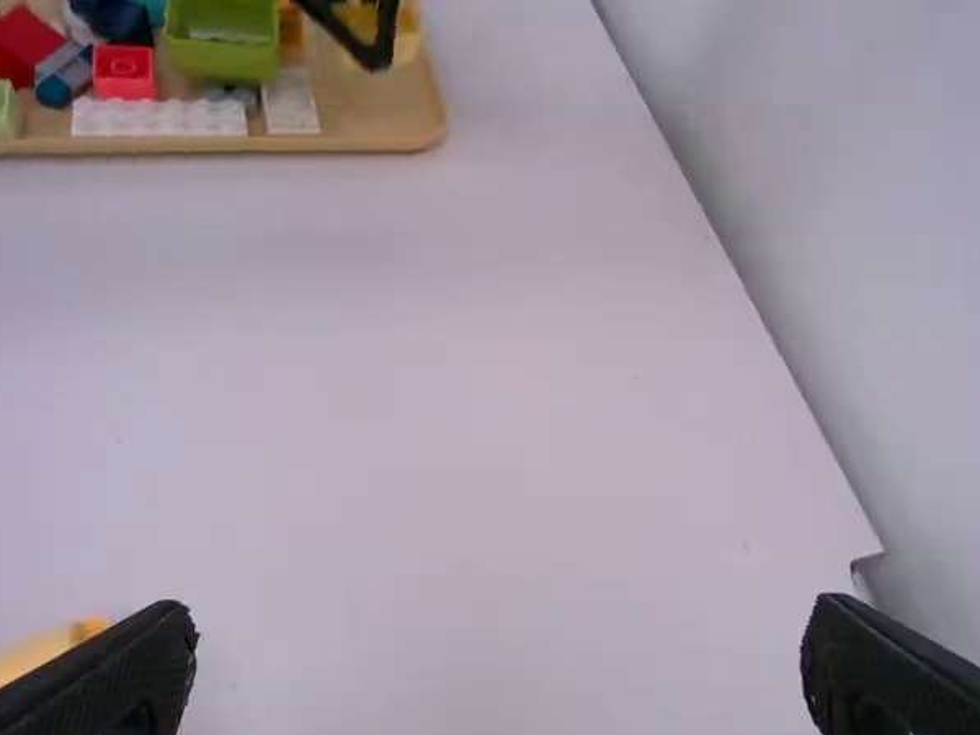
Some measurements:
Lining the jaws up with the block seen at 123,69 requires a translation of 23cm to the left and 9cm up.
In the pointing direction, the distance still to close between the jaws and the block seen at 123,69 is 36cm.
